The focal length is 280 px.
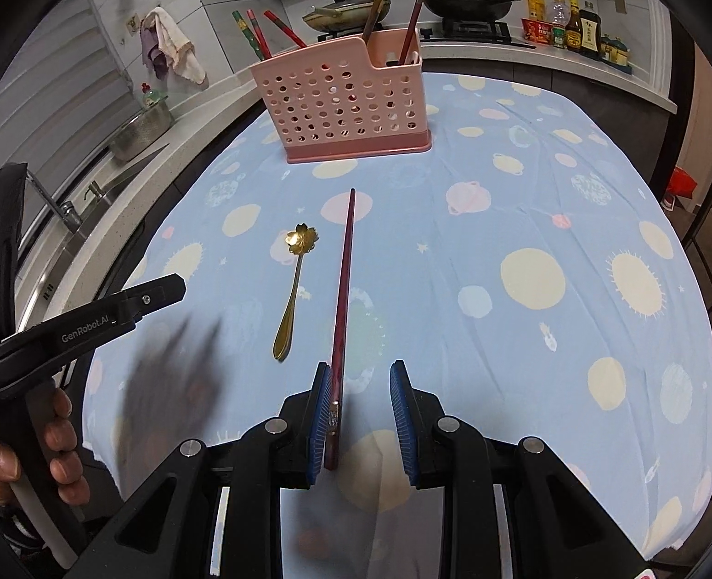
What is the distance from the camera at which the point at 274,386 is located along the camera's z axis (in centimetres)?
17.3

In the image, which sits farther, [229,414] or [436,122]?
[436,122]

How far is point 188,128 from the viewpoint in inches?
20.05

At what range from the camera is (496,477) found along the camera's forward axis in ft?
0.20

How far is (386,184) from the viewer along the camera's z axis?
265 millimetres

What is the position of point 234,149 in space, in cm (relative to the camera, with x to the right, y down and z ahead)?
(-21.9, -25.3, 43.5)

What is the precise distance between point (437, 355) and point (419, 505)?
0.09 meters

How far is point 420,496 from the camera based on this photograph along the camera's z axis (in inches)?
4.58

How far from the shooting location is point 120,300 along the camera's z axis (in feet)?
0.33

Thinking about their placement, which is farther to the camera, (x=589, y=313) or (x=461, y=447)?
(x=589, y=313)

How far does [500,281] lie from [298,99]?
10.84 inches

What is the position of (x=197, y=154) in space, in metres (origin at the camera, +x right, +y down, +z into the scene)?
(-0.313, -0.271, 0.455)

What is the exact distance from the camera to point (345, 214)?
251 mm

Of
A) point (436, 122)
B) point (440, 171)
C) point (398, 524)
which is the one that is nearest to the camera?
point (398, 524)

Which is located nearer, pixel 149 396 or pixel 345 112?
pixel 149 396

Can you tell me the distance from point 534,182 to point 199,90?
3.375ft

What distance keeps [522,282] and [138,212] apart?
1.671 ft

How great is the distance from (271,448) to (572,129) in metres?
0.50

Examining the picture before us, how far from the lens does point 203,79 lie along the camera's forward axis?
64.4cm

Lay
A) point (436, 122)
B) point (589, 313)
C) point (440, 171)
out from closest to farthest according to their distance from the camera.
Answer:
point (589, 313) → point (440, 171) → point (436, 122)

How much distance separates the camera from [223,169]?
384mm

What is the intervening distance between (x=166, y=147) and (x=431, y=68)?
0.69 m

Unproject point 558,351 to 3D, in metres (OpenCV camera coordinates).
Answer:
(0.126, 0.037, 0.141)
